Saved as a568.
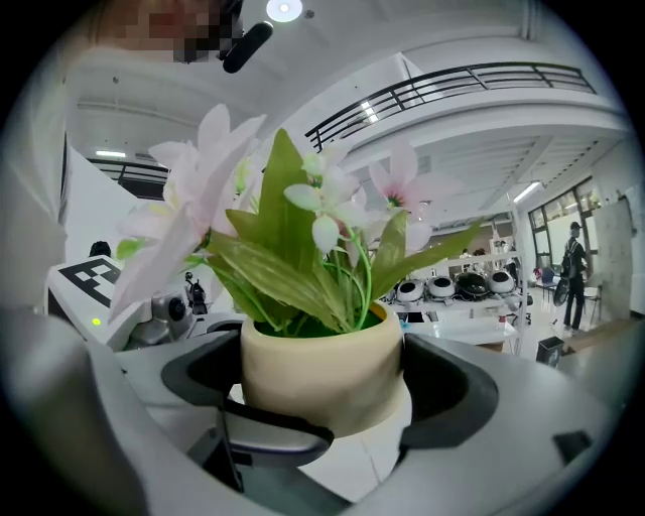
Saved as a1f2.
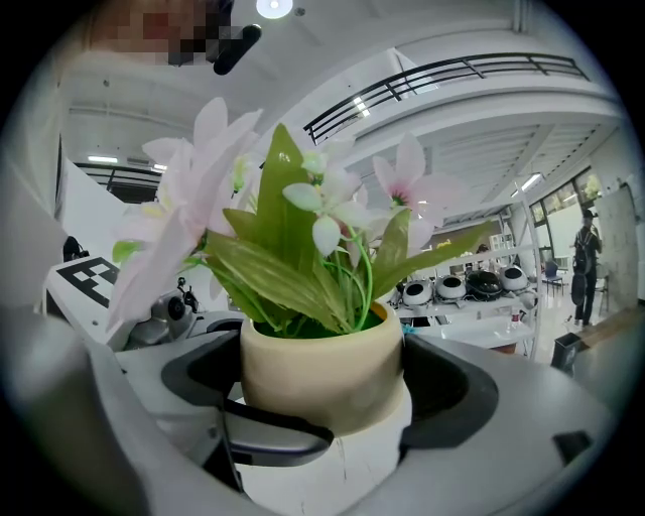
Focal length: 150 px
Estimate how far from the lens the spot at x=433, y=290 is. Depth: 1356 mm.
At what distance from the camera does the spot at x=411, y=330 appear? Around 1609 mm.
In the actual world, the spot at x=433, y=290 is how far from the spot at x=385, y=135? The distance is about 1685 mm.
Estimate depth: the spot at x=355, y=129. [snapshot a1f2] It's about 1348 mm away.
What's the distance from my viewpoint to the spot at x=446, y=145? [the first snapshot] It's 1115 mm away.
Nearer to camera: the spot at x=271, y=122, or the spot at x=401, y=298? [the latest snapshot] The spot at x=401, y=298, I think.
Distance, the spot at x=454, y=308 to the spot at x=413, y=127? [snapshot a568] Looks like 1891 mm.
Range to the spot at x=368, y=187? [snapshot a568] 2425 mm, roughly.
